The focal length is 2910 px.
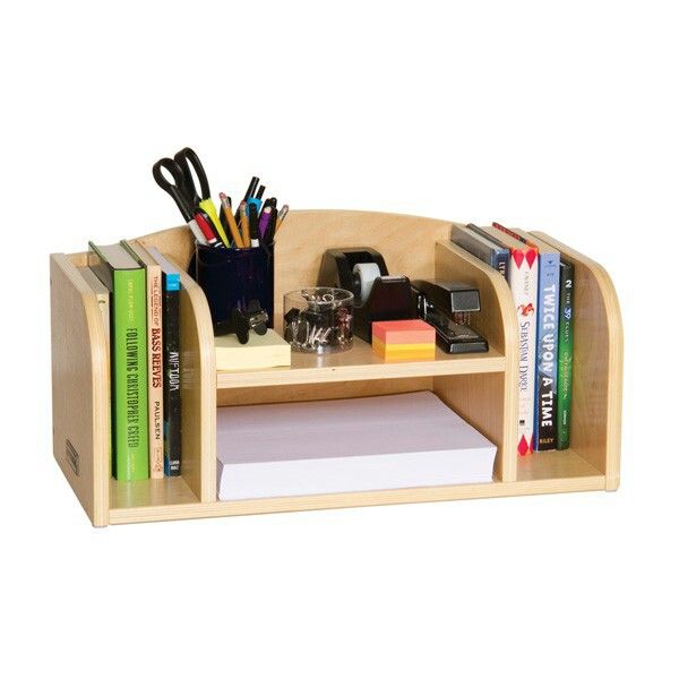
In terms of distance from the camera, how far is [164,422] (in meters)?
4.31

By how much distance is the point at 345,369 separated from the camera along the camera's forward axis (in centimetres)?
419

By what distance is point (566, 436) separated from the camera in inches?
179

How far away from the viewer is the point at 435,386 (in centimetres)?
475

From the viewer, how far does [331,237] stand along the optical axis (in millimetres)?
4637

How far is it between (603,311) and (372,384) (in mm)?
543

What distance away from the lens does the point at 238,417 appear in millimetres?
4501

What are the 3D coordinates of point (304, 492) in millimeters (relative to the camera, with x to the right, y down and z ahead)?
(-50, 224, 4234)

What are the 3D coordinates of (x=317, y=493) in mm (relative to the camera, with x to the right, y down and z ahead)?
(-32, 225, 4240)

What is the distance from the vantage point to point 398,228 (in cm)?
467

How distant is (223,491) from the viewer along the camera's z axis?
4185 millimetres

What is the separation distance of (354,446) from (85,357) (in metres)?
0.45

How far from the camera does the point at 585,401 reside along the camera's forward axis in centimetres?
448

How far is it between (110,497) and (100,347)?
27 cm

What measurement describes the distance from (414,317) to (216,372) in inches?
16.9

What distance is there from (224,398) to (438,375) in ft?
1.19

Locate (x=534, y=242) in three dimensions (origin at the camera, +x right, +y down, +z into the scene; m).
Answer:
(0.30, -0.15, 4.49)

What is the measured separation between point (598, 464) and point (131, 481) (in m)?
0.71
